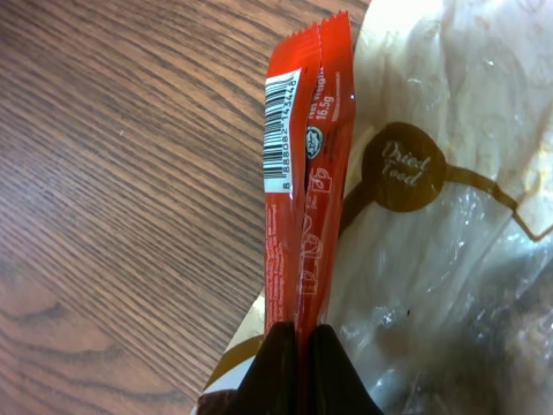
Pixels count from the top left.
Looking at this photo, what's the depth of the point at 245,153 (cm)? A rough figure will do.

about 12 cm

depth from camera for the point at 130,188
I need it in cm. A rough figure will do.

about 14 cm

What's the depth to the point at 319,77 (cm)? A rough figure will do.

about 9 cm

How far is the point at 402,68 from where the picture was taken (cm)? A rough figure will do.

about 10 cm

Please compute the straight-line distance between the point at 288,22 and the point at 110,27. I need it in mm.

about 66 mm

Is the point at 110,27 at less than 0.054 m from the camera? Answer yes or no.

no

